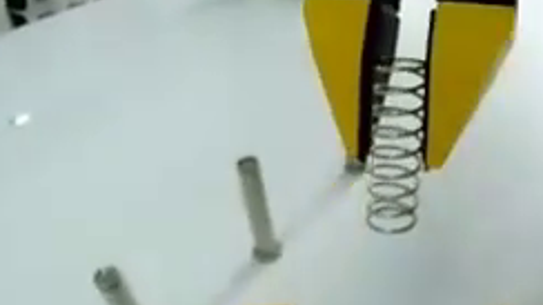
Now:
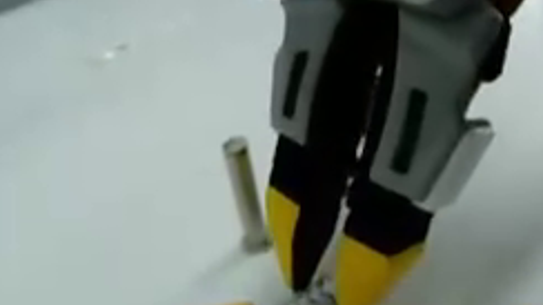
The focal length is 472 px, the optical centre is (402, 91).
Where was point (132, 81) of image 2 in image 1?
[23, 151]
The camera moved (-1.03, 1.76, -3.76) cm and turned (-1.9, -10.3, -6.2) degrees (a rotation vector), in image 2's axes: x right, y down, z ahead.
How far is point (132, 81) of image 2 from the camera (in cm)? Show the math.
Same point in image 1: (23, 151)
Lens distortion: too large to triangulate
Depth by eye ≈ 40.6 cm
